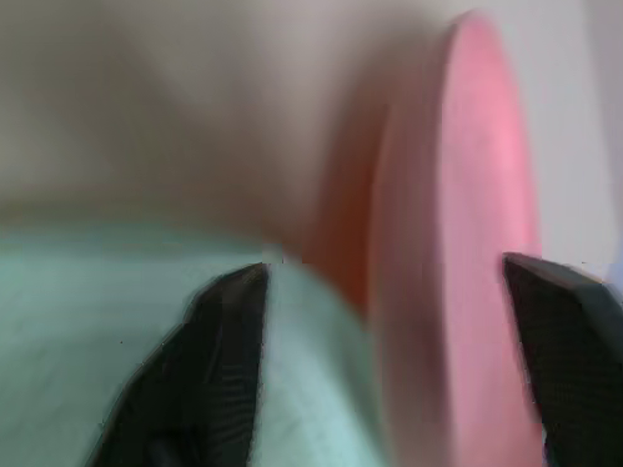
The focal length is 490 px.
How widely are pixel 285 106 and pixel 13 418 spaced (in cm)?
10.5

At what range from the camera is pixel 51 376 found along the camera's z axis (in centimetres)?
10.0

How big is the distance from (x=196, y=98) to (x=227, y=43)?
2.0 cm

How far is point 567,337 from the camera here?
7.5 cm

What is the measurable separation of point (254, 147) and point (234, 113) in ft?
0.036

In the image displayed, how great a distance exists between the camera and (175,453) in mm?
61

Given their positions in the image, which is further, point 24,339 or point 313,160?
point 313,160

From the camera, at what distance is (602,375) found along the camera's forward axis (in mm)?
65

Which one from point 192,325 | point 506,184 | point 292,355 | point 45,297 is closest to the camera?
point 192,325

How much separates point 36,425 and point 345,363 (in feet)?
0.279

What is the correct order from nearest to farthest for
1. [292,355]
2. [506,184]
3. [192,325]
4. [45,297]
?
[192,325]
[45,297]
[292,355]
[506,184]

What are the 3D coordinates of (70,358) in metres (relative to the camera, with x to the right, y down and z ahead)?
(-0.049, 0.026, 0.102)

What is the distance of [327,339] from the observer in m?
0.147

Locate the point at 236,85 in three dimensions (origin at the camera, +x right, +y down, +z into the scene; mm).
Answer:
(-21, -41, 138)

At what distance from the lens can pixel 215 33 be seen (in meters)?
0.134

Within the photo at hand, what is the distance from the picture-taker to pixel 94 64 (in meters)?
0.111

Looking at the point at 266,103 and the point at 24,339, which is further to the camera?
the point at 266,103

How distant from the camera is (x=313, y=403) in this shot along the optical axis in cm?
14.9

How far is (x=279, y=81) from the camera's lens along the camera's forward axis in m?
0.150

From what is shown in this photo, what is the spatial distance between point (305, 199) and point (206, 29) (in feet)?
0.183

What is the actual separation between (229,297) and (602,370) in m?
0.056

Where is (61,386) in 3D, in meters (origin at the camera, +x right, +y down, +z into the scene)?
(-0.050, 0.031, 0.101)

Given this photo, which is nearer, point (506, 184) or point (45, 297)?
point (45, 297)
